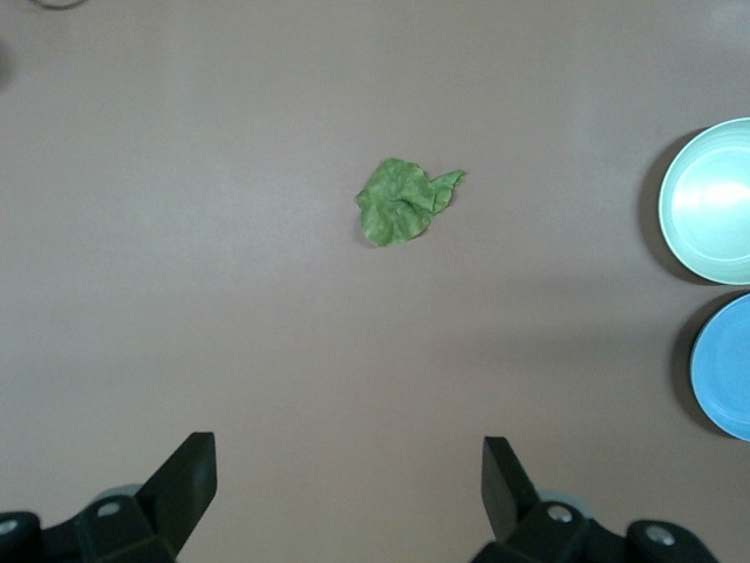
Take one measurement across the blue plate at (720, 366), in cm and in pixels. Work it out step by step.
Physical span ≈ 14.7 cm
Opposite edges: (720, 310), (720, 427)
Apparent span = 427 - 310 = 117 px
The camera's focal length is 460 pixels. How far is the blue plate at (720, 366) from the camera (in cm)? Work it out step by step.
Distance = focal length * physical span / apparent span = 460 * 14.7 / 117 = 57.8 cm
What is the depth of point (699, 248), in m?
0.560
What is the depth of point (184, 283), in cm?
60.9
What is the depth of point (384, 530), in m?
0.620
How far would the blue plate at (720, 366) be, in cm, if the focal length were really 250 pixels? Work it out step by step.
Distance = focal length * physical span / apparent span = 250 * 14.7 / 117 = 31.4 cm
